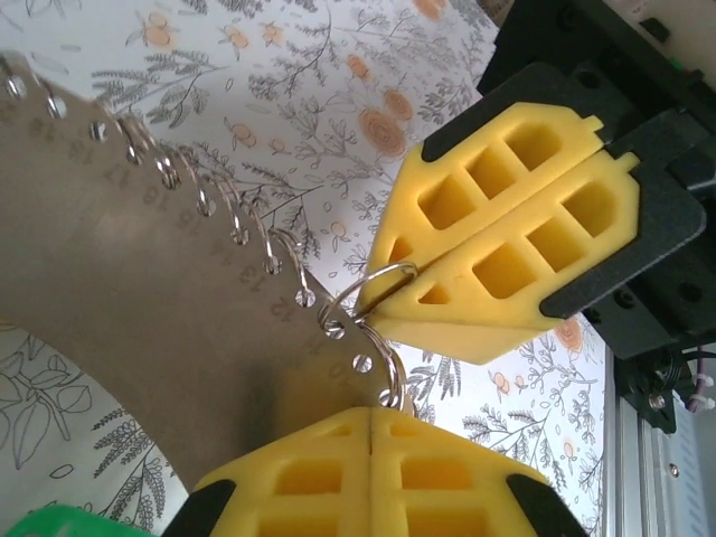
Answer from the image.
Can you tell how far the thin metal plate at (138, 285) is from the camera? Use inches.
4.4 inches

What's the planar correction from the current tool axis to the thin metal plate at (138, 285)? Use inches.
left by 2.4 inches, up by 0.7 inches

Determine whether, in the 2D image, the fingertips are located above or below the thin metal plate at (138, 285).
below

